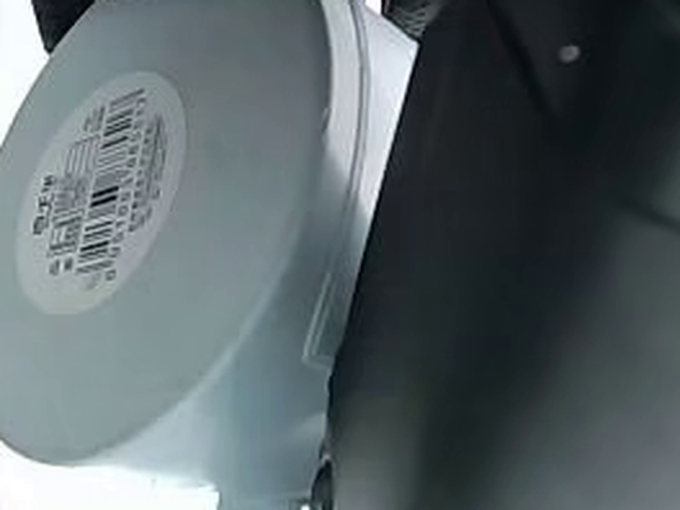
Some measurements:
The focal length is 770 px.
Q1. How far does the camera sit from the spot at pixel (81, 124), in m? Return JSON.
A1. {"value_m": 0.096}

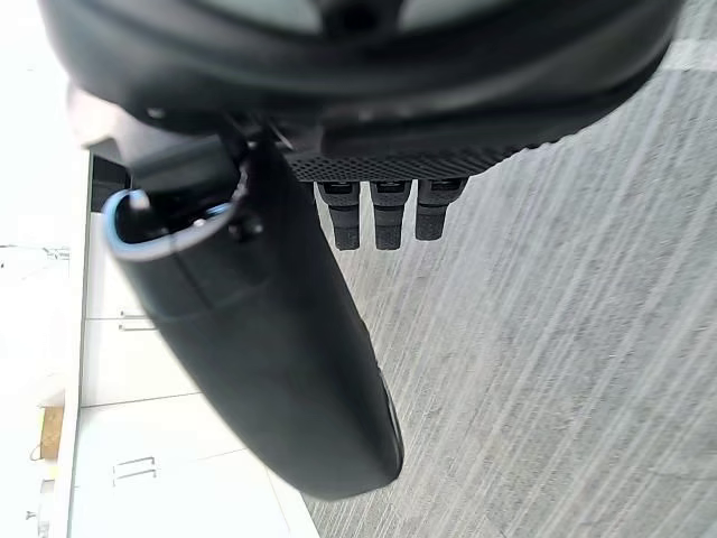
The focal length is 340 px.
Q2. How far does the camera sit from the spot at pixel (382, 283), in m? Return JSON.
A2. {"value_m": 1.031}

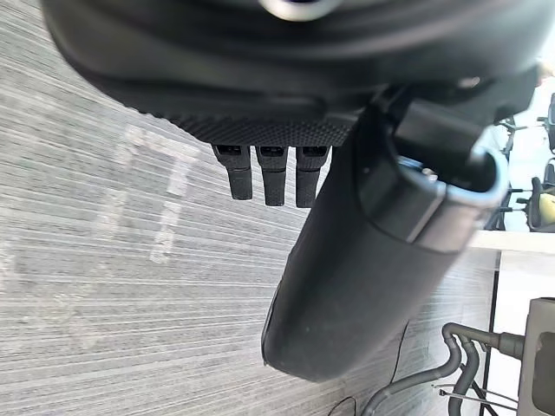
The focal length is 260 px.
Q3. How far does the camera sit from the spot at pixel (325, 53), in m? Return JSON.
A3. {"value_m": 0.042}

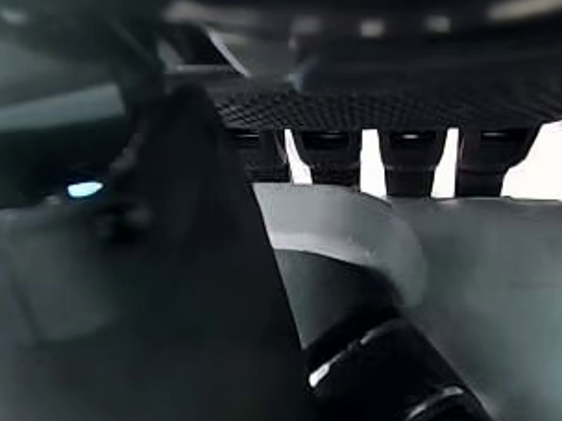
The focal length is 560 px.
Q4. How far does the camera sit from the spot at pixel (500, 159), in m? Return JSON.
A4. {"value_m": 0.111}

